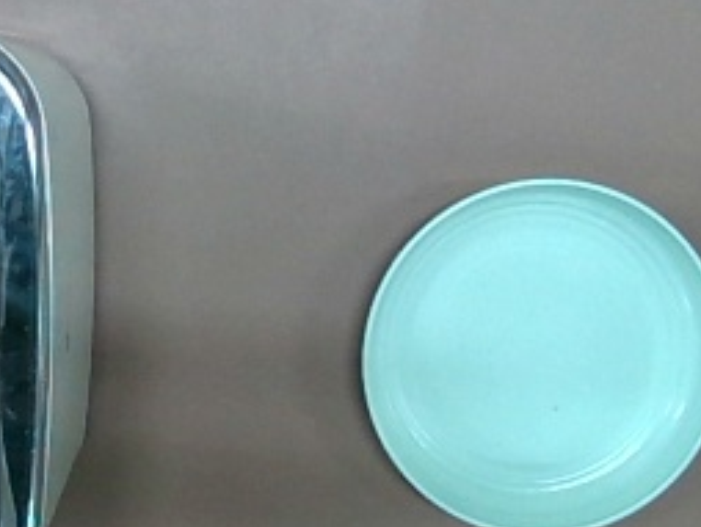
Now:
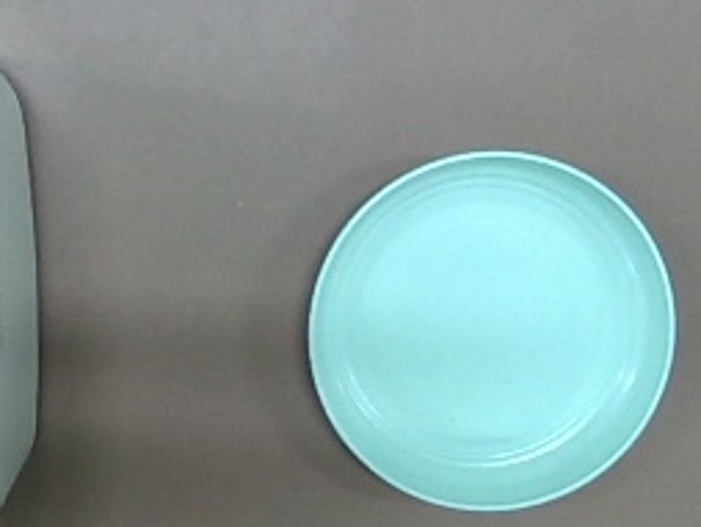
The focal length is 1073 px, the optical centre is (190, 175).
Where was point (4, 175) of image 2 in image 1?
[75, 177]
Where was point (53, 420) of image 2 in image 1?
[100, 424]
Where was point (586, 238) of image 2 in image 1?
[642, 270]
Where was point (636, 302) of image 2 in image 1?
[688, 336]
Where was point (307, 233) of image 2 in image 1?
[365, 250]
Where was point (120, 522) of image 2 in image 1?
out of view
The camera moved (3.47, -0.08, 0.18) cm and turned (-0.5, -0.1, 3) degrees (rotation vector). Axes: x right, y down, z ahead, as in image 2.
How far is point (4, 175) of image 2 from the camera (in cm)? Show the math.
Match in image 1: (75, 177)
Lens distortion: small
Corrected for the turn = (75, 177) rotated by (0.5, 0.1, -3) degrees = (77, 174)
Shift in x = 77 - 4 = 73 px
Pixels from centre = 77 - 190 = -113 px
Depth = (focal length × move right - pixels from centre × move ahead) / shift = (1073 × 3.47 - (-113) × 0.18) / 73 = (3723.31 - (-20.34)) / 73 = 3743.65 / 73 = 51.3 cm
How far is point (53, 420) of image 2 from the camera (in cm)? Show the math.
Match in image 1: (100, 424)
Lens distortion: small
Corrected for the turn = (100, 424) rotated by (0.5, 0.1, -3) degrees = (115, 418)
Shift in x = 115 - 53 = 62 px
Pixels from centre = 115 - 190 = -75 px
Depth = (focal length × move right - pixels from centre × move ahead) / shift = (1073 × 3.47 - (-75) × 0.18) / 62 = (3723.31 - (-13.5)) / 62 = 3736.81 / 62 = 60.3 cm
